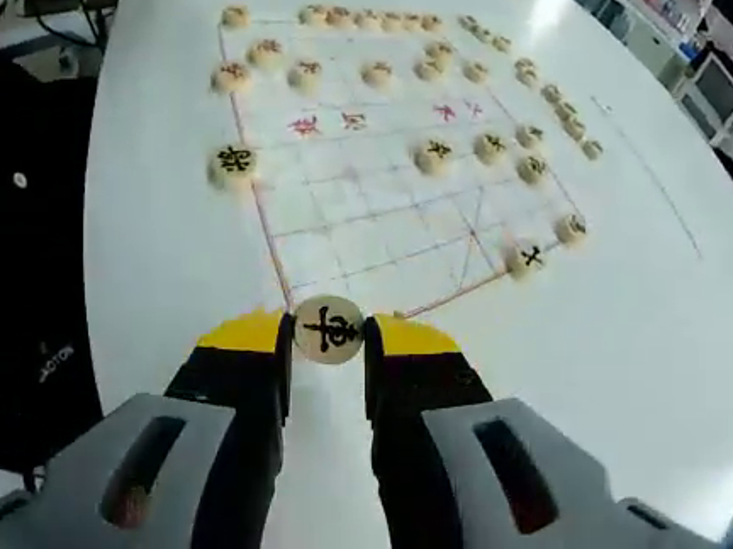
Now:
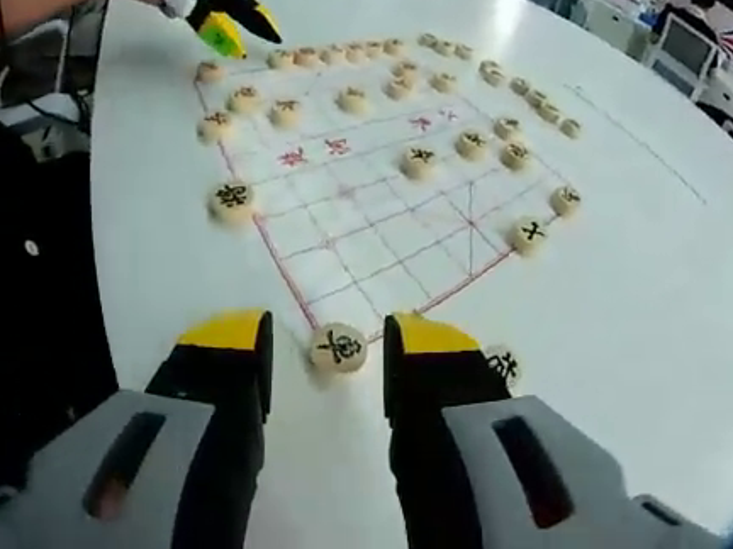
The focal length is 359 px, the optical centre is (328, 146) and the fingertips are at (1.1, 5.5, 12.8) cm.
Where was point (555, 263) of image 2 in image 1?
[549, 289]
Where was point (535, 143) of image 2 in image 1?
[554, 159]
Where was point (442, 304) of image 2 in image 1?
[427, 312]
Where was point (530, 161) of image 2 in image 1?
[545, 178]
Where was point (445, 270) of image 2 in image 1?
[437, 278]
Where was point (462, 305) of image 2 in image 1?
[447, 317]
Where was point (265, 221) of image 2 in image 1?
[264, 192]
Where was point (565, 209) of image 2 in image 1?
[569, 237]
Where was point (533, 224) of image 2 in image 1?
[534, 248]
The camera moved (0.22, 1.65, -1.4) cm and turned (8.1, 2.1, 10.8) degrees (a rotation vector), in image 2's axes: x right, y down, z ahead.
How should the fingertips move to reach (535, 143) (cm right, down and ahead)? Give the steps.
In image 1: (554, 159)
Lens distortion: too large to triangulate
Estimated depth ≈ 30.6 cm
Right of the camera ≈ 20.0 cm
Down from the camera ≈ -0.3 cm
Offset = (right, down, depth) - fingertips = (20.0, -0.3, 30.6) - (1.1, 5.5, 12.8) = (18.9, -5.8, 17.8) cm
Between the fingers? no
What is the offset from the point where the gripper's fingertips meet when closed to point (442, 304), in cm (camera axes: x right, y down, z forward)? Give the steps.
In image 1: (427, 312)
Lens distortion: large, but it mostly cancels out here
With the camera's turn undone = (427, 312) rotated by (-8.1, -2.1, -10.8) degrees = (456, 353)
Disparity in y = 353 - 304 = 49 px
Pixels from centre = 353 - 146 = 207 px
Depth = (focal length · move down - pixels from centre · move ahead) / disparity = (359 · 1.65 - 207 · (-1.4)) / 49 = (592.35 - (-289.8)) / 49 = 882.15 / 49 = 18.0 cm
Right of the camera ≈ 6.4 cm
Down from the camera ≈ 8.8 cm
Offset = (right, down, depth) - fingertips = (6.4, 8.8, 18.0) - (1.1, 5.5, 12.8) = (5.3, 3.3, 5.2) cm
Between the fingers? no
